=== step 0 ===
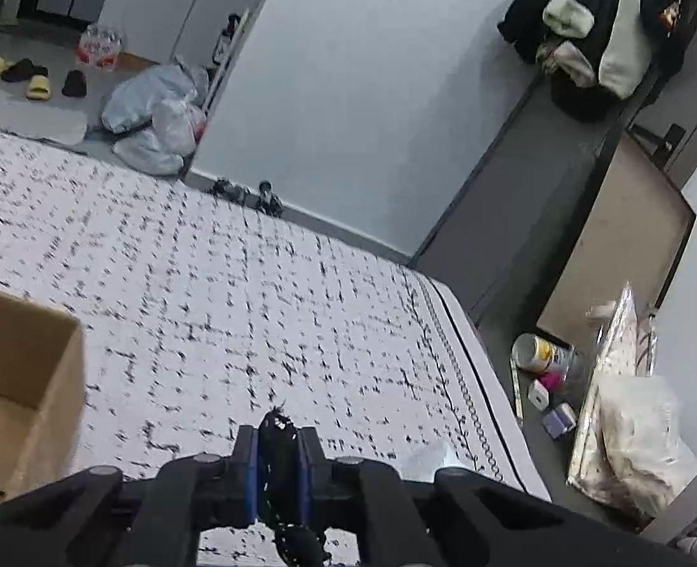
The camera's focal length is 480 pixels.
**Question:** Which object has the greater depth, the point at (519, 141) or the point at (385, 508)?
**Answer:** point at (519, 141)

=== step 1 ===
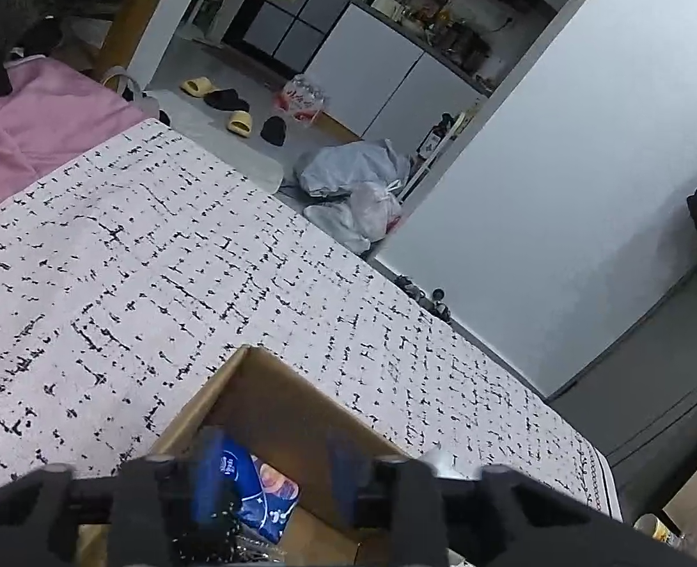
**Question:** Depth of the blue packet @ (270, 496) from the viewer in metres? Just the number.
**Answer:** 0.27

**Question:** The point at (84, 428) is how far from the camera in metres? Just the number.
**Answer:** 0.25

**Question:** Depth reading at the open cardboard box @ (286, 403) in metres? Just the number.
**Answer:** 0.27

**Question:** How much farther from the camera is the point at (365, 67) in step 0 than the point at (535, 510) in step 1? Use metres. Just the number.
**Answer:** 1.34

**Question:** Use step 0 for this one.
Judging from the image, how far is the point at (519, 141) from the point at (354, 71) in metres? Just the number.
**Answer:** 0.59

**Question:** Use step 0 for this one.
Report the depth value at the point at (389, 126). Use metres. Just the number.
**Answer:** 1.56

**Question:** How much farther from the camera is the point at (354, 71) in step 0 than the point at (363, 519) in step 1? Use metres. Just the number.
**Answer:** 1.33

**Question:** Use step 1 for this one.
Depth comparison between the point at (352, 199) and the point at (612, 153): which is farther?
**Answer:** point at (352, 199)

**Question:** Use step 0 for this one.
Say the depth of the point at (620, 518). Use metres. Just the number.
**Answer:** 0.59

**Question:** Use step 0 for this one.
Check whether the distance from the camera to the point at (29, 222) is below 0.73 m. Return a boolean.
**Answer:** True

